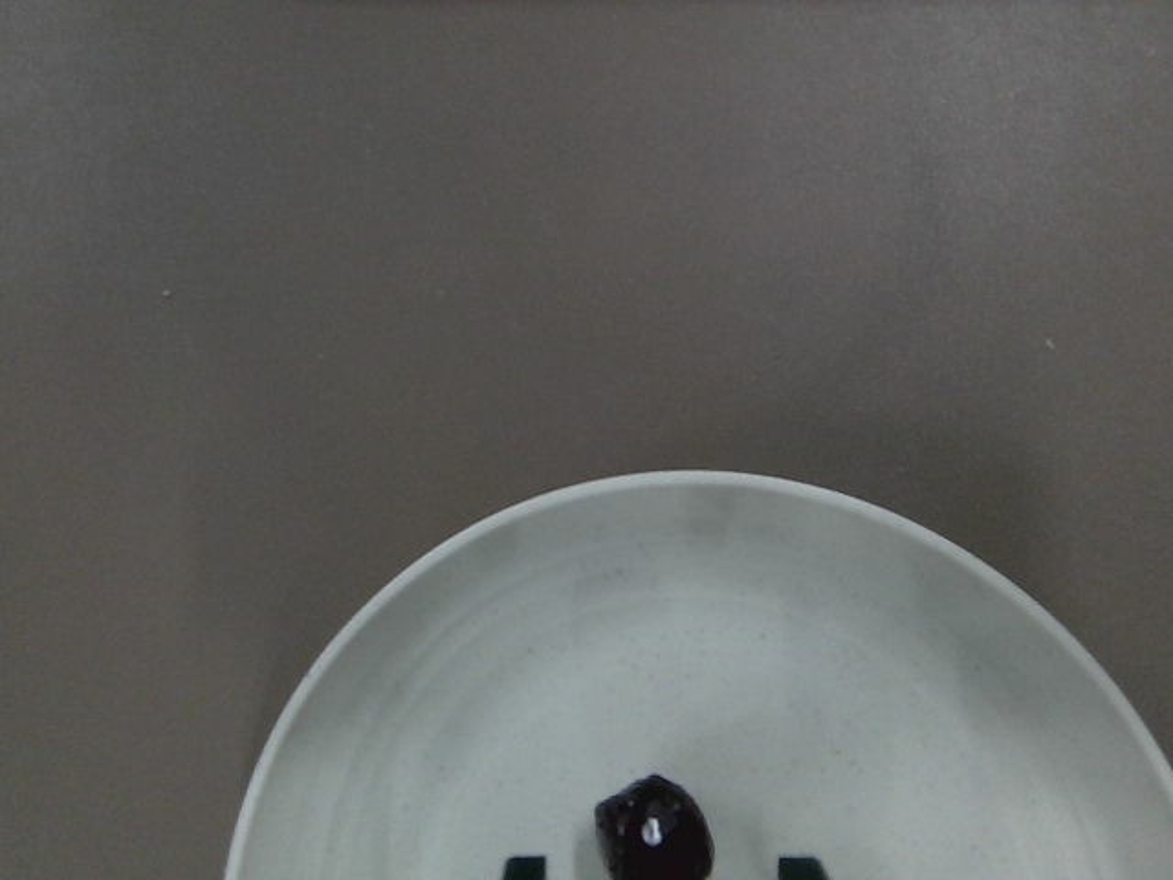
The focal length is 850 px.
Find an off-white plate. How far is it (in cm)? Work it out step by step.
Position in the image: (866, 704)
Edge pixels: (308, 676), (1104, 676)
Span in the image = 1104 - 308 = 796 px
True span ~ 16.1 cm
Distance = focal length * true span / span in the image = 850 * 16.1 / 796 = 17.2 cm
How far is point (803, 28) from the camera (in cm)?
21.5
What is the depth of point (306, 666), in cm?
21.4
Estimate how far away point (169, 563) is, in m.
0.22
